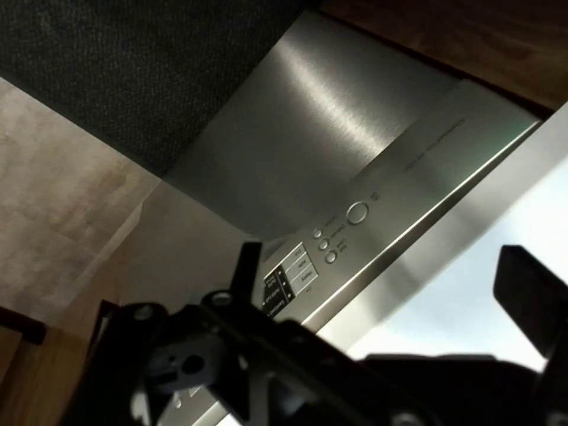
* **shallower of the display located at (x=276, y=289) and the spot at pixel (x=420, y=25):** display located at (x=276, y=289)
* **range the display located at (x=276, y=289) to the round button located at (x=357, y=213) (centimetres):** 10.3
* **the dishwasher located at (x=328, y=106) camera range (centimetres):** 56.8
* **the round button located at (x=357, y=213) distance from viewpoint (centimetres):** 37.7
* **the spot at pixel (x=513, y=25) camera range (centimetres):** 39.7
